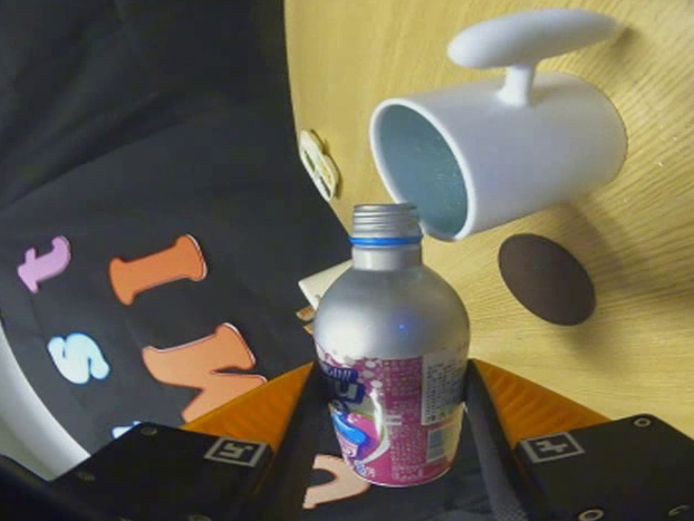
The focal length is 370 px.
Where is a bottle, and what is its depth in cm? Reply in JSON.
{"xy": [389, 317], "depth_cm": 11.5}
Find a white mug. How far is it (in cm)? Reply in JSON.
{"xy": [493, 146], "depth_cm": 9.5}
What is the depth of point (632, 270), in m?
0.139
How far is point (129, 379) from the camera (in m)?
0.642
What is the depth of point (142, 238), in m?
0.693
